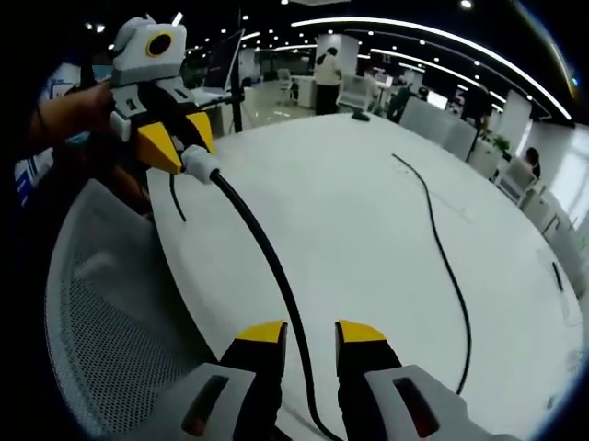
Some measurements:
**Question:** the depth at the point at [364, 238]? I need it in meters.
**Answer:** 0.316 meters

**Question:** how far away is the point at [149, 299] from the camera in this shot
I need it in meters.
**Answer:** 0.189 meters

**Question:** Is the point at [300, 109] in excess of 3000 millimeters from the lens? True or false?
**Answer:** True

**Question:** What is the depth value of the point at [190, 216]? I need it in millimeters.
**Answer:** 321 millimeters

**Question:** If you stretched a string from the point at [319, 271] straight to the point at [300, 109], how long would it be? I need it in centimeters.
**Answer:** 441.0 centimeters

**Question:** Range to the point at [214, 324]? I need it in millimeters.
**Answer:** 201 millimeters

